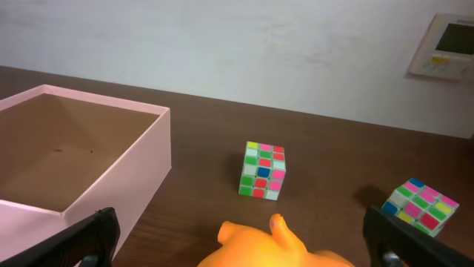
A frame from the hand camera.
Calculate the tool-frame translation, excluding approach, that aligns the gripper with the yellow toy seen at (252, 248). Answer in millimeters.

Shift 15 mm to the right and 104 mm down.

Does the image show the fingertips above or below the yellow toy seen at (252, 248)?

The fingertips appear above the yellow toy seen at (252, 248) in the image.

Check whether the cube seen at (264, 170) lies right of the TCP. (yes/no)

Yes

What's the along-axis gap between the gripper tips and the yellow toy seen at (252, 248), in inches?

The yellow toy seen at (252, 248): 2.9 in.

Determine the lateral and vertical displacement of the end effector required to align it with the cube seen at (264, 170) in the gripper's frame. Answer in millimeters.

To center the cube seen at (264, 170) on the tool axis, the gripper moves 37 mm to the right and 104 mm down.

